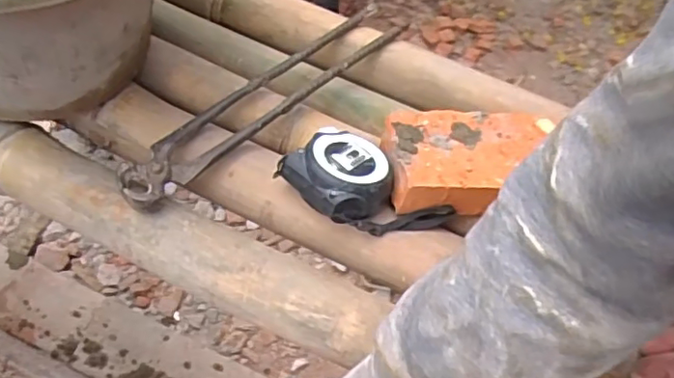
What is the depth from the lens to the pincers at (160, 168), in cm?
52.5
